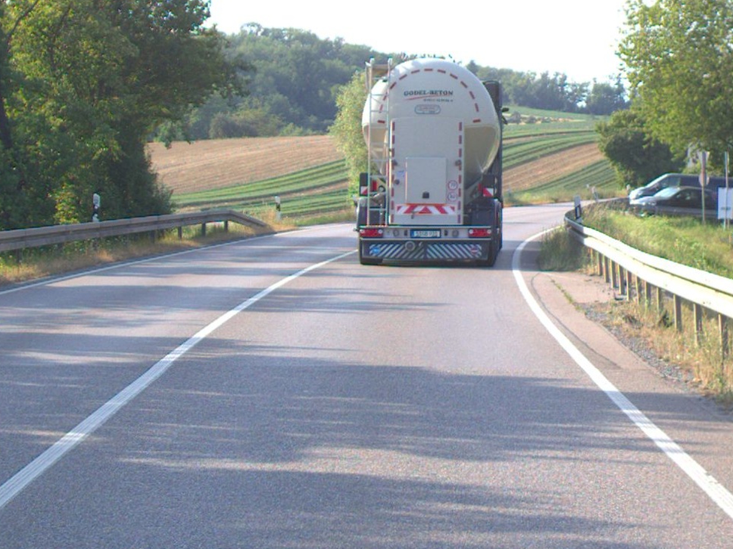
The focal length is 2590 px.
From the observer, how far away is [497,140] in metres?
46.8

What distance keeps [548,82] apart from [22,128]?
17506 mm

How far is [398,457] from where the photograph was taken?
1539cm

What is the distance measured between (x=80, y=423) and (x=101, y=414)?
2.28 ft

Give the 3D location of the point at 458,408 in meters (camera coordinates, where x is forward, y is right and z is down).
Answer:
(19.01, 0.68, 0.98)

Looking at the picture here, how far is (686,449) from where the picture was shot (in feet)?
52.3

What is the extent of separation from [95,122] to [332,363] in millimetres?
44035

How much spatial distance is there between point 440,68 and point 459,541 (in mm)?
35489

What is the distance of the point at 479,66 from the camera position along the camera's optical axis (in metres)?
46.7

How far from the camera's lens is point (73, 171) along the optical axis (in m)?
60.0

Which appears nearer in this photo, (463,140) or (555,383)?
(555,383)

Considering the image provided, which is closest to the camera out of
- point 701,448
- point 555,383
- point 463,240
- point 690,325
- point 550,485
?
point 550,485

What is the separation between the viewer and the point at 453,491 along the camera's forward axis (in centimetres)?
1364

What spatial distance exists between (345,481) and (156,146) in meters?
55.8

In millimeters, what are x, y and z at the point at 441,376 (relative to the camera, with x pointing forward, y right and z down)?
(21939, 630, 853)

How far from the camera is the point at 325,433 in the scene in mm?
16861

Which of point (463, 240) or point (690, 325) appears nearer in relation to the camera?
point (690, 325)

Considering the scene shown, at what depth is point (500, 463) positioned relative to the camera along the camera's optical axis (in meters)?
15.1

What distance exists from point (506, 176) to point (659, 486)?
36.5 m

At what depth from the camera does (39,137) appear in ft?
193

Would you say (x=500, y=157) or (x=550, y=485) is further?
(x=500, y=157)

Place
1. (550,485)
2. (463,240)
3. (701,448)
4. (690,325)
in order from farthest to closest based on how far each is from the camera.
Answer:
1. (463,240)
2. (690,325)
3. (701,448)
4. (550,485)

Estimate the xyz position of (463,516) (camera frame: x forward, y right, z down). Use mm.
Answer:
(12650, 474, 1167)
